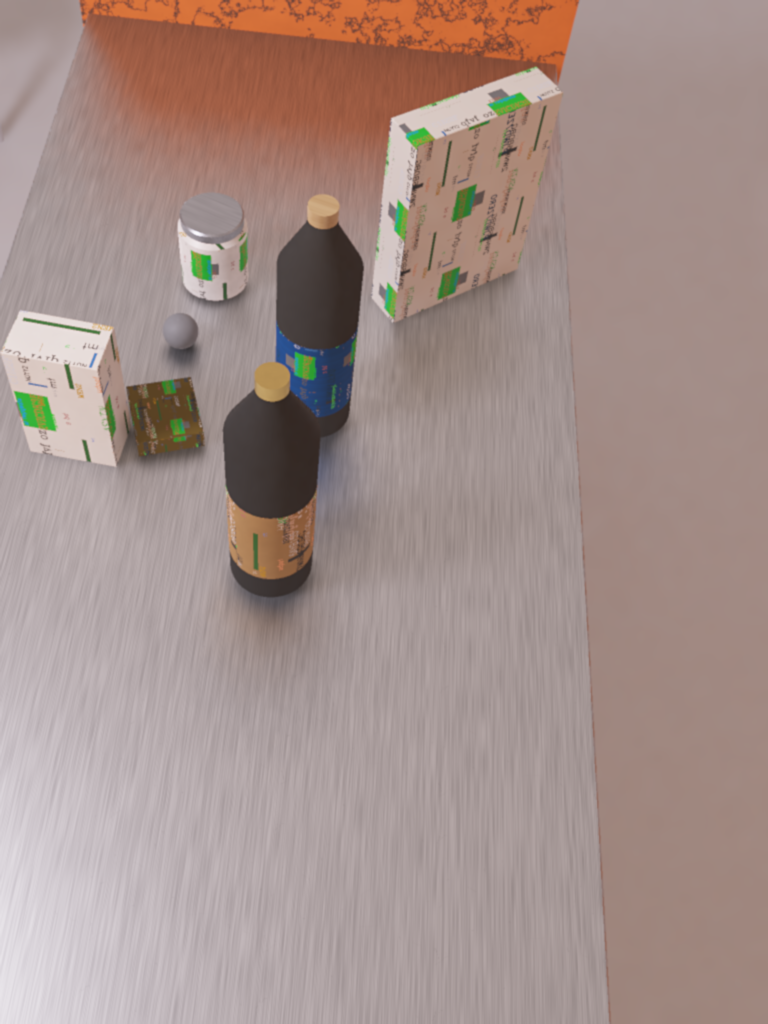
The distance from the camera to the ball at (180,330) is 131 centimeters.
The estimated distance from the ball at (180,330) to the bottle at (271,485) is 39 centimeters.
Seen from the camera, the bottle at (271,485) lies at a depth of 100 centimeters.
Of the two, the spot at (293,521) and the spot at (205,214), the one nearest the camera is the spot at (293,521).
